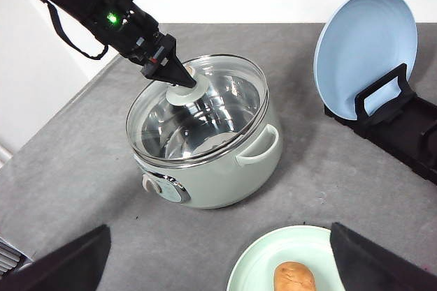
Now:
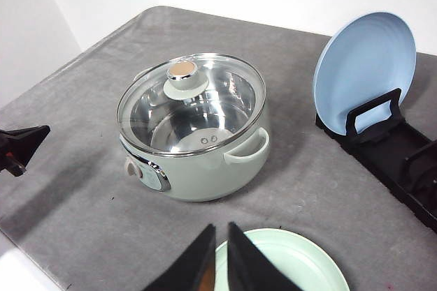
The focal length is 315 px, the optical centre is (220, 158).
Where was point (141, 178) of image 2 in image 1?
[161, 194]
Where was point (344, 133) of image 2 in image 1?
[355, 118]
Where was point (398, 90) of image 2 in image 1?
[404, 65]
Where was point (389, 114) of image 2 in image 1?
[399, 90]
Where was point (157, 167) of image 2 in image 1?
[174, 179]
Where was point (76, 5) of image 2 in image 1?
[77, 37]
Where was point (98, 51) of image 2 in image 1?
[103, 78]
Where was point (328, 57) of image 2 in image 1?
[326, 45]
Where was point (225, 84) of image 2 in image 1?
[227, 88]
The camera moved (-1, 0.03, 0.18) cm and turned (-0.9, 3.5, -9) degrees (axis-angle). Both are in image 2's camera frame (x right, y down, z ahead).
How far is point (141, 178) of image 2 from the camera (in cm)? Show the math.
Match in image 1: (161, 194)
Lens distortion: small
Without the rotation = (161, 194) rotated by (0.9, -3.5, 9) degrees = (136, 178)
Shift in x = 136 - 141 = -5 px, too small to triangulate
Estimated depth ≈ 50.9 cm
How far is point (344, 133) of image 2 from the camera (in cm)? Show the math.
Match in image 1: (355, 118)
Lens distortion: small
Without the rotation = (355, 118) rotated by (0.9, -3.5, 9) degrees = (338, 134)
Shift in x = 338 - 344 = -6 px, too small to triangulate
Estimated depth ≈ 54.6 cm
